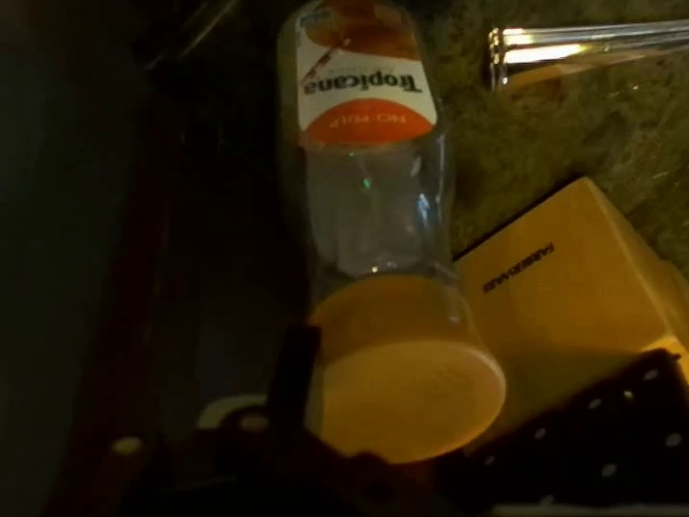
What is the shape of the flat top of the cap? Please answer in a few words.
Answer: Round
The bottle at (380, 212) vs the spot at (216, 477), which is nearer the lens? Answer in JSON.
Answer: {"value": "spot at (216, 477)"}
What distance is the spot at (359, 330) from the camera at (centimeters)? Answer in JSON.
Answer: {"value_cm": 17.5}
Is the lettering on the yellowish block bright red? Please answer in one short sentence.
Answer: No, the lettering on the block is dark.
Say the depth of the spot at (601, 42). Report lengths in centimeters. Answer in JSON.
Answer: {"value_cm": 30.3}
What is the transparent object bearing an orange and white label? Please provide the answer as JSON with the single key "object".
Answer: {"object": "bottle"}
